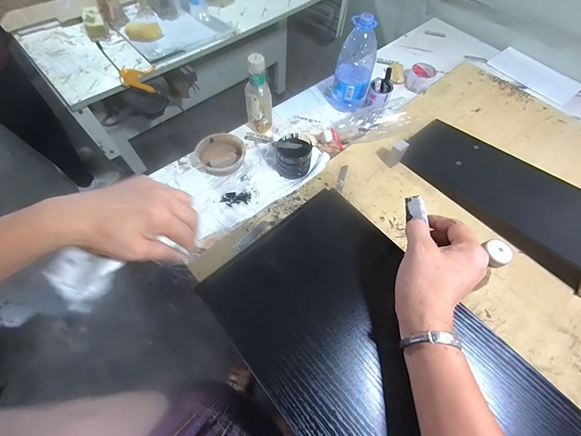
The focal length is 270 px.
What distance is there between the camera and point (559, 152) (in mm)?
818

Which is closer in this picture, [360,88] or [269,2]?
[360,88]

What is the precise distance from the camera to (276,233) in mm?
325

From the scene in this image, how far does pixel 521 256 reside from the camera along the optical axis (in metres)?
0.643

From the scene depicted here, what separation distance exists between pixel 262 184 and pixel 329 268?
443 mm

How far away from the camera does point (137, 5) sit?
3.509 feet

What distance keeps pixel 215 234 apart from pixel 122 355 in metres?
1.216

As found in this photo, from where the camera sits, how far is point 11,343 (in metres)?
1.417

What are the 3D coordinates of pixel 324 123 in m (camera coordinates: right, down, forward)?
(0.106, -0.296, 0.838)

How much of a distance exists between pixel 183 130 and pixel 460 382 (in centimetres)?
218.2

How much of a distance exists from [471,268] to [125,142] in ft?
5.695

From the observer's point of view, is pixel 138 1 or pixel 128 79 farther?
pixel 138 1

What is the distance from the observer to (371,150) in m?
0.774

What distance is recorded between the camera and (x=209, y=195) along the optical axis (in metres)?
0.689

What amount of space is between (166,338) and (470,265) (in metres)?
1.518

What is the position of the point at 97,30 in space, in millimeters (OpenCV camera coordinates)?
(-723, -703, 998)

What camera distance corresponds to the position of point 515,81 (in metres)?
0.984

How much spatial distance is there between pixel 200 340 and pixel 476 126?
1.502m

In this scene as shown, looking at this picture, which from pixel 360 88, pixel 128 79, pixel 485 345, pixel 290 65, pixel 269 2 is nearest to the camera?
pixel 485 345

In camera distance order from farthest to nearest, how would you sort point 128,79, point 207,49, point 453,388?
point 207,49, point 128,79, point 453,388

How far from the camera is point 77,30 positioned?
3.352 ft

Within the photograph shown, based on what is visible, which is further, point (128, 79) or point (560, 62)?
point (560, 62)

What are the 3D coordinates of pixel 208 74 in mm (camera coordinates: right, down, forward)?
(-485, -848, 1577)
